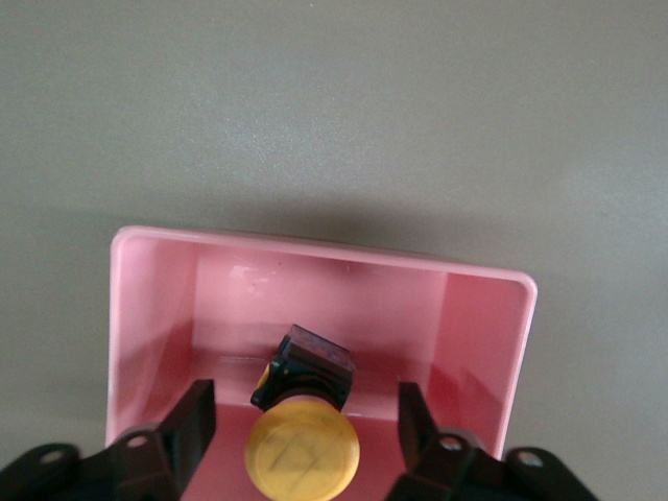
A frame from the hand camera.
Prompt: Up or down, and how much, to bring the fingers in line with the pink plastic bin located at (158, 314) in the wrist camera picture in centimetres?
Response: You need 3.4 centimetres up.

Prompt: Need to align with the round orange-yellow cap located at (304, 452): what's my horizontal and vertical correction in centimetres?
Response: 0.0 centimetres left and 0.3 centimetres down, roughly.

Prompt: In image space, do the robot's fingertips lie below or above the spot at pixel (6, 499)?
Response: In the 2D image, the robot's fingertips are above the spot at pixel (6, 499).

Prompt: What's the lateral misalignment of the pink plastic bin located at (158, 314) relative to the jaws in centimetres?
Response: 6.2 centimetres left, roughly.

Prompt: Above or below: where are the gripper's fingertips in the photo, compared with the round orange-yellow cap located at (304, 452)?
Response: The gripper's fingertips appear above the round orange-yellow cap located at (304, 452) in the photo.

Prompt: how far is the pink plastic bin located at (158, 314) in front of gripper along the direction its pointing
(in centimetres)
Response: 0.6 centimetres in the pointing direction.

